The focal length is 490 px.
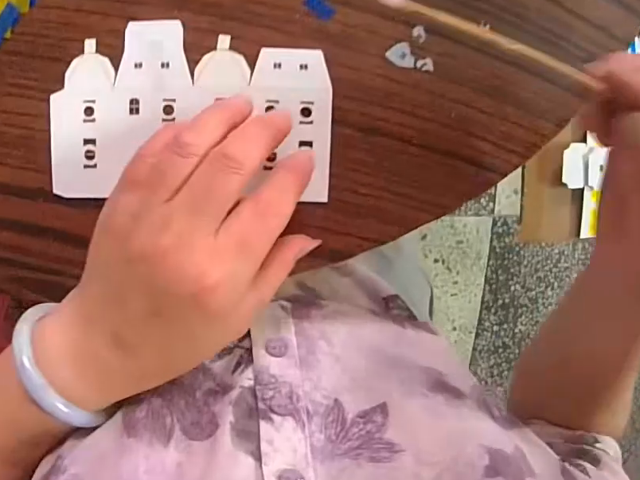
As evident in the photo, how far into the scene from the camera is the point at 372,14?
24.2cm

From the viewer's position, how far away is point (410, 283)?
447mm

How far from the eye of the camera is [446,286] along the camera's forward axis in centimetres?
108.9

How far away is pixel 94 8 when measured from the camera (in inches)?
8.78

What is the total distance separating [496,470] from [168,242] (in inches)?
7.62

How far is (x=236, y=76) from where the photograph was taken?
244 millimetres

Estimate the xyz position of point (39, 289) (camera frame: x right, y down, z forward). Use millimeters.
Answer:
(-170, 31, 264)

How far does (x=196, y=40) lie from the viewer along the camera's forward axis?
0.236 metres

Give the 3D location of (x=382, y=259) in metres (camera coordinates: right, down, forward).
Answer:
(0.054, 0.016, 0.420)

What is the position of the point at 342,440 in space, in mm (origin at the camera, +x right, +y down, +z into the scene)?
(14, 105, 242)

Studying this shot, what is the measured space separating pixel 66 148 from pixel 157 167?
7.9 cm

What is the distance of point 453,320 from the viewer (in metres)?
1.114

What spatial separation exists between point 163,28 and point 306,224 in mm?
131

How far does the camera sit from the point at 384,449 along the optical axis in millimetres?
236

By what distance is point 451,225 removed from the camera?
105.1cm
